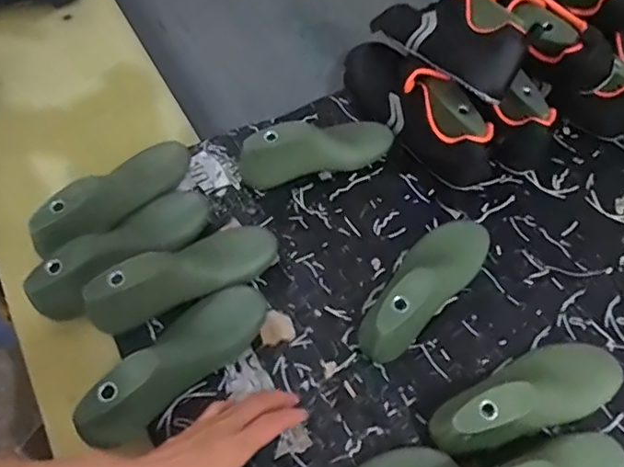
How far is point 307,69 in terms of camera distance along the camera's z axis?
1.473 meters

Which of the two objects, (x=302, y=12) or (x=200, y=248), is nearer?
(x=200, y=248)

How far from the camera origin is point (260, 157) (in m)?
0.637

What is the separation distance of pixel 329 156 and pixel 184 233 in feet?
0.641

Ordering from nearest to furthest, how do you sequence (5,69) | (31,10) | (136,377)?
(136,377) → (31,10) → (5,69)

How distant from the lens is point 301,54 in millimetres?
1432

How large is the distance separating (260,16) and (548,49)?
0.886 m

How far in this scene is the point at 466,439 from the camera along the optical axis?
46.3 centimetres

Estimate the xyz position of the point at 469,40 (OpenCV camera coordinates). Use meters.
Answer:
(0.177, -0.216, 0.599)

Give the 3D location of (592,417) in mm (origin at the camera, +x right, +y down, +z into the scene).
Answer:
(267, 176, 521)

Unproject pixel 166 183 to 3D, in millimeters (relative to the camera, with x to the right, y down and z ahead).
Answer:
(-171, -59, 652)

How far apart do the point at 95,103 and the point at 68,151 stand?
0.113 m

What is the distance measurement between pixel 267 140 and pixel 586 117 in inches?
17.40

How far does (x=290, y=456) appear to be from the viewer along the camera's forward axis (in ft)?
1.670

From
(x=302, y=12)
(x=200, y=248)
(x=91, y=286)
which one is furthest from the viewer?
(x=302, y=12)

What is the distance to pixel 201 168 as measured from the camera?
27.04 inches

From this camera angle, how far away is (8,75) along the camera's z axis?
95.8cm

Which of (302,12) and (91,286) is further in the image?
(302,12)

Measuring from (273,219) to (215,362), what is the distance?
7.35 inches

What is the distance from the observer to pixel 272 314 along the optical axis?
1.904 ft

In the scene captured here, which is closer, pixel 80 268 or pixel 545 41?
pixel 80 268

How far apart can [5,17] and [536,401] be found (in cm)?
85.5

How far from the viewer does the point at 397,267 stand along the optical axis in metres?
0.616
